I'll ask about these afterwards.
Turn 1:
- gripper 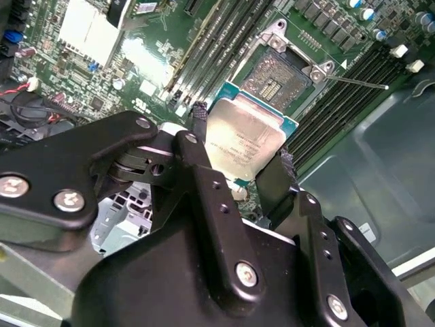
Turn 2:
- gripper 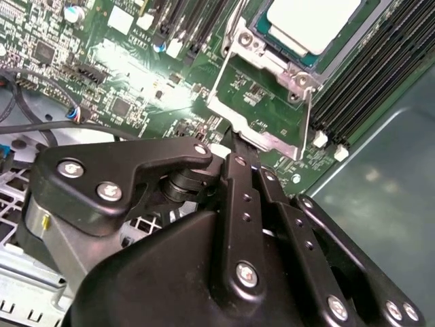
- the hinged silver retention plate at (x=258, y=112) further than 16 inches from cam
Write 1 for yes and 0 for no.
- 0
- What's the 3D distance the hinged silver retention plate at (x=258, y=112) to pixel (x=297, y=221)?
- 5 inches
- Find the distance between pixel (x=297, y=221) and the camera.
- 4 inches
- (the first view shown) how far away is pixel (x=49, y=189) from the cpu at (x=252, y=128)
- 4 inches
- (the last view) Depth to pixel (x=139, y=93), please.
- 8 inches
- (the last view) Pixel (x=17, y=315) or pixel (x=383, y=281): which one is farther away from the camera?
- pixel (x=17, y=315)
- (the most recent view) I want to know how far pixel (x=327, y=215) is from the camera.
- 5 inches
